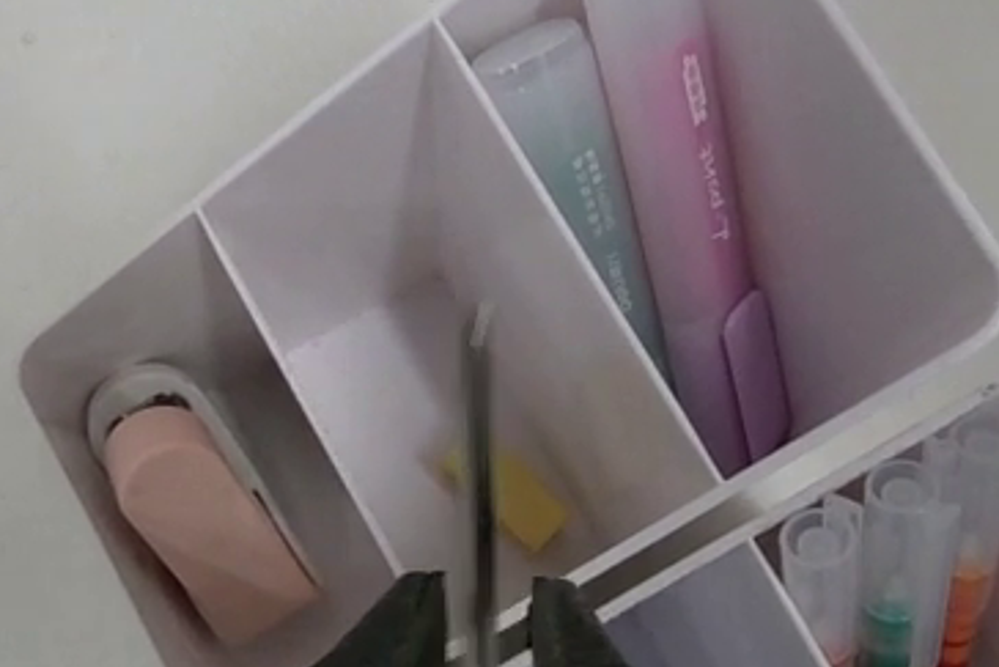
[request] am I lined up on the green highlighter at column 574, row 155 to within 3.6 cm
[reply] Yep
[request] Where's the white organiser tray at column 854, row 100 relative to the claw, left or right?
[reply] Right
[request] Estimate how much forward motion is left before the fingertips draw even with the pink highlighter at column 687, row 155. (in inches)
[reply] 3 in
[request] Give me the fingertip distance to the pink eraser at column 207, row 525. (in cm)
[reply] 9 cm
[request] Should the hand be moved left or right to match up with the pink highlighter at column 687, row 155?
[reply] Right
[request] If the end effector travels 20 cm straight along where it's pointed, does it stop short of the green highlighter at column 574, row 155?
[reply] Nope
